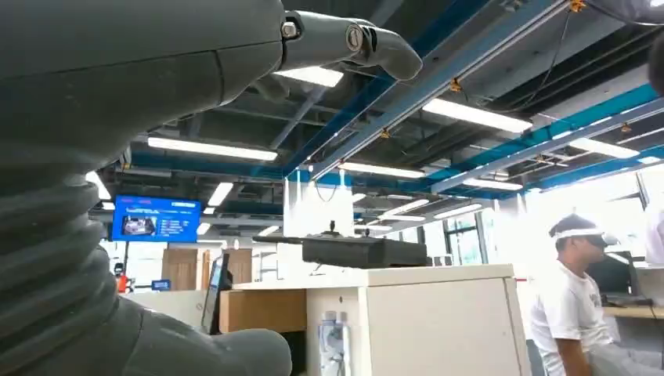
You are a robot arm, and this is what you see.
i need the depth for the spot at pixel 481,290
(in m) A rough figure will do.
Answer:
0.32 meters
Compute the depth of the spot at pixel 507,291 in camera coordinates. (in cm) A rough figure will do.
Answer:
33 centimeters
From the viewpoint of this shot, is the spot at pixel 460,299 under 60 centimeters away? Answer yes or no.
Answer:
yes
